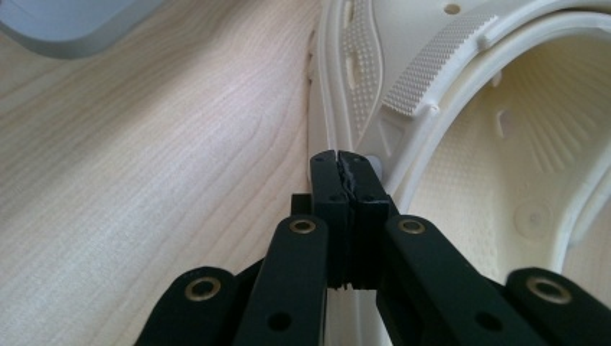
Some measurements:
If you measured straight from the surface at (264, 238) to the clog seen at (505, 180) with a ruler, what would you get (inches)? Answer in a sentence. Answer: From the surface at (264, 238) to the clog seen at (505, 180) it is 5.6 in.
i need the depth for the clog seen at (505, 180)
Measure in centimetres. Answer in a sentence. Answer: In camera coordinates, the clog seen at (505, 180) has a depth of 18.0 cm.
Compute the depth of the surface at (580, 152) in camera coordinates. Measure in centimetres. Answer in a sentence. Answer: The distance from the camera to the surface at (580, 152) is 15.5 cm.
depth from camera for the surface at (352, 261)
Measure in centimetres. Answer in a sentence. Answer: From where the picture was taken, the surface at (352, 261) is about 8.5 cm away.
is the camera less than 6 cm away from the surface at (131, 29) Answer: Nope.
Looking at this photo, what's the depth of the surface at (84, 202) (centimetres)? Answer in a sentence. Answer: From the viewpoint of this photo, the surface at (84, 202) is 12.5 cm away.
